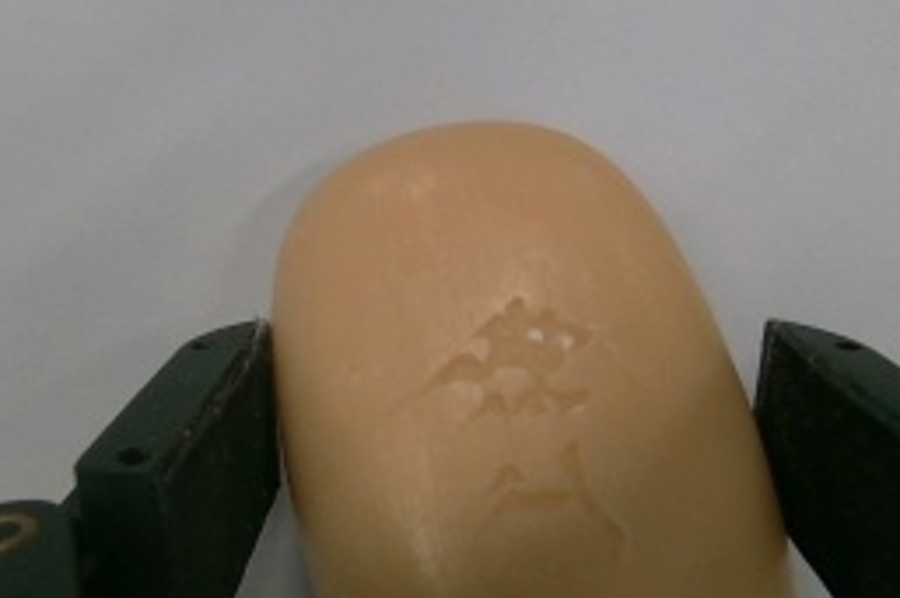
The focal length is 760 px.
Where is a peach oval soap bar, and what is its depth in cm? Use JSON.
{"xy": [523, 459], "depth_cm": 7.6}
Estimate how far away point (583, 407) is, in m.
0.078
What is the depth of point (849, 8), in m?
0.133
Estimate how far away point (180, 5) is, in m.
0.129
